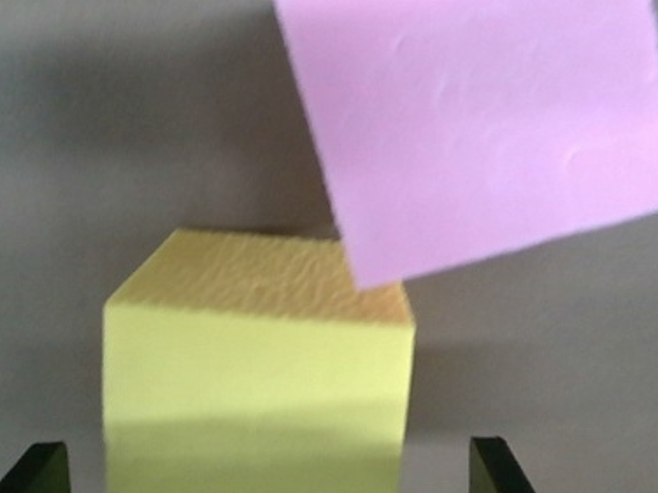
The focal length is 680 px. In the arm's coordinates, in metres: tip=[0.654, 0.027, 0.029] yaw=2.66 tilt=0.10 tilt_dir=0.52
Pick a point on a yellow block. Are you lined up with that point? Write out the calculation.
Yellow block: pixel (257, 439)
Where the gripper would land: (270, 451)
Gap right in the picture ~ 0.001 m
Gap up in the picture ~ 0.018 m
Picture right, in the arm's axes = (cos(yaw), sin(yaw)) = (cos(2.66), sin(2.66)) = (-0.886, 0.463)
Picture up, in the arm's axes = (-sin(yaw), cos(yaw)) = (-0.463, -0.886)
Move = gap right * picture right + gap up * picture up = 0.001 * (-0.886, 0.463) + 0.018 * (-0.463, -0.886) = (-0.009, -0.015) m
New position = tip + move = (0.654, 0.027) + (-0.009, -0.015) = (0.645, 0.012) m
Length of the move = sqrt((-0.009)**2 + (-0.015)**2) = 0.017 m
Lined up (within 0.02 m)? 0.017 < 0.02, so yes
